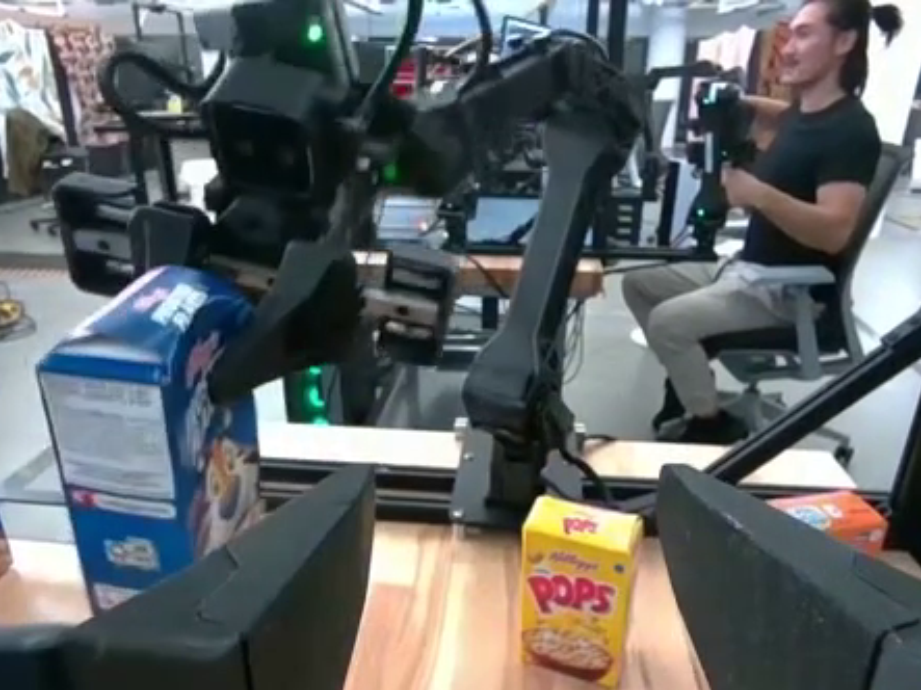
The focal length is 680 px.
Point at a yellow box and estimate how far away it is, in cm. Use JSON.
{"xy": [581, 539], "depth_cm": 44.1}
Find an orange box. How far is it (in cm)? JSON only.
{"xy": [836, 512], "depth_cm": 45.9}
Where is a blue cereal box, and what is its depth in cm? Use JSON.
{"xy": [156, 447], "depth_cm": 21.0}
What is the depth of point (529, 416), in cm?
59.0
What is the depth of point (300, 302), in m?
0.27
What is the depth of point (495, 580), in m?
0.58
